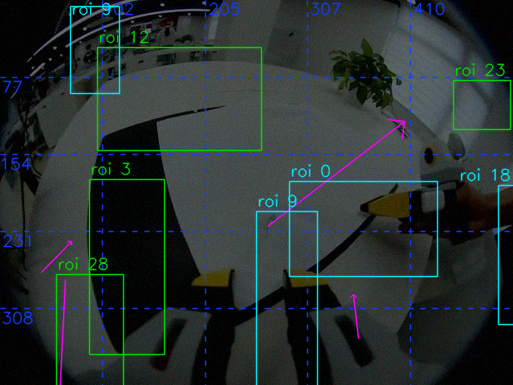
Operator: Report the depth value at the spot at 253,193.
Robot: 0.176 meters.
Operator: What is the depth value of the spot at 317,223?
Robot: 0.164 meters.
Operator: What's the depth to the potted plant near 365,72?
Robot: 0.531 meters.
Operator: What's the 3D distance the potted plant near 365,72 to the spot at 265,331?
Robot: 0.951 meters.
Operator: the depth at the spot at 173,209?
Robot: 0.150 meters.
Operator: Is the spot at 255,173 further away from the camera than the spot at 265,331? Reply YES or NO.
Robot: YES.
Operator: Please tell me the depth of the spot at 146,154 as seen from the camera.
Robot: 0.187 meters.
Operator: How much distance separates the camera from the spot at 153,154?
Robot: 0.190 meters.
